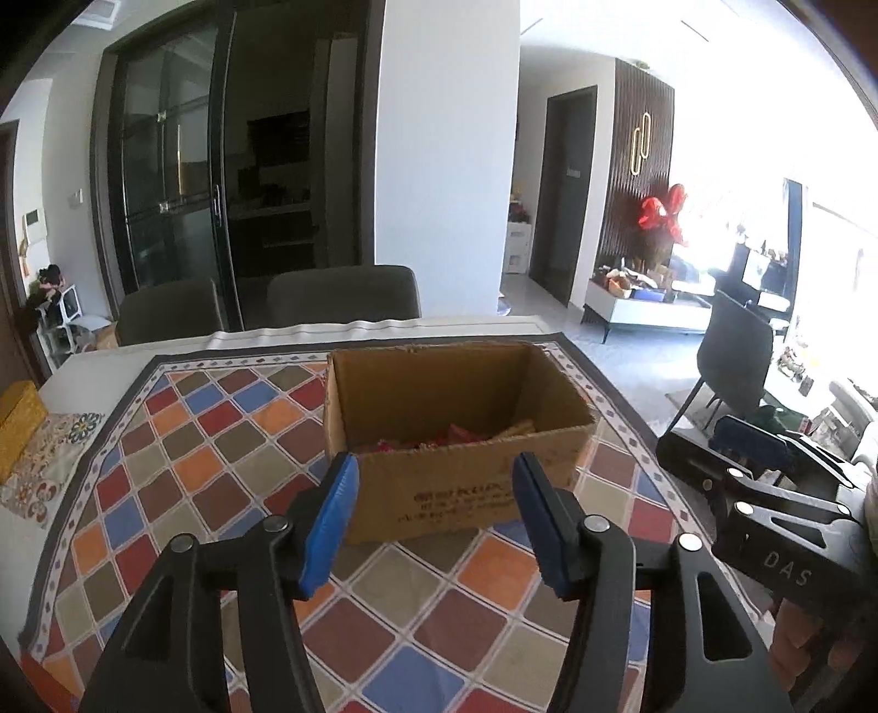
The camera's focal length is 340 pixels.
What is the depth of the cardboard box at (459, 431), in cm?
36.2
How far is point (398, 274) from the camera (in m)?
0.780
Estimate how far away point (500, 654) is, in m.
0.221
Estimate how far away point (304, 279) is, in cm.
73.5
